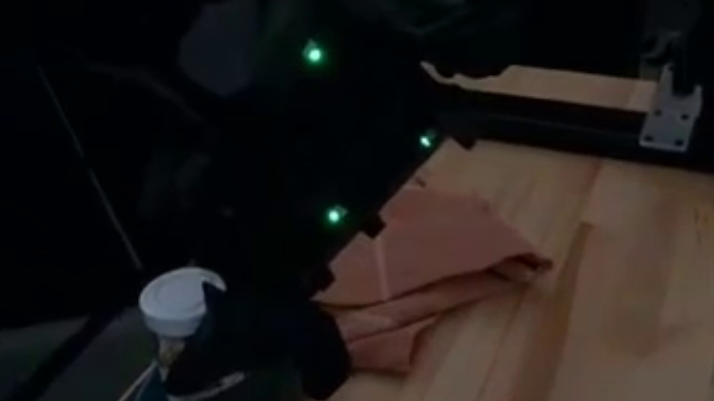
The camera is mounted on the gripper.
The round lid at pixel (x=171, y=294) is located 30.3 cm from the end effector's fingertips.
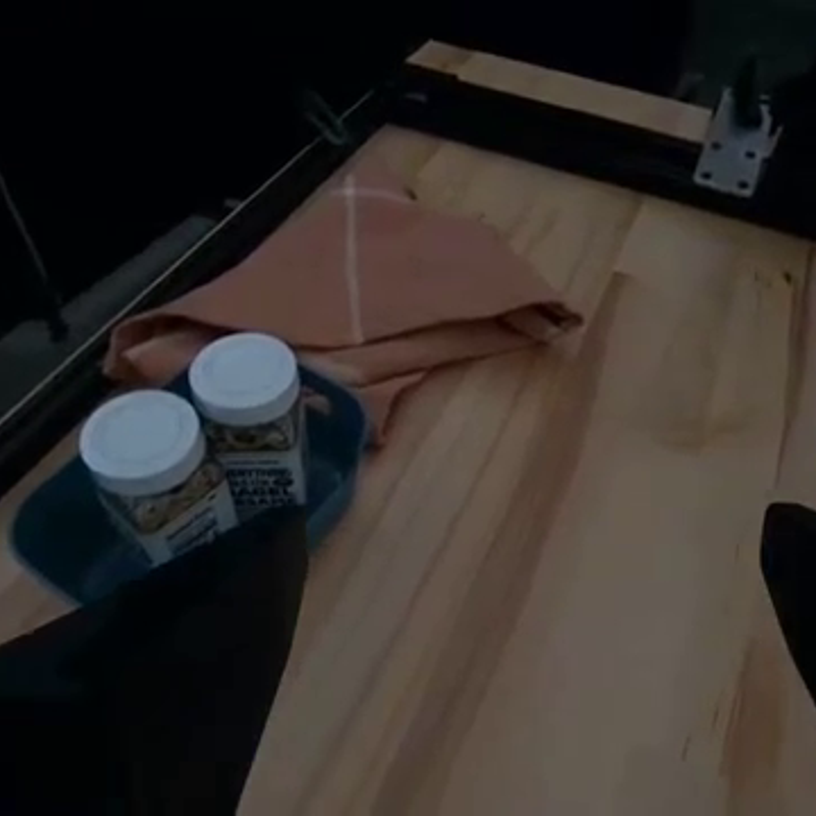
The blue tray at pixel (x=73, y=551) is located 31.3 cm from the end effector's fingertips.
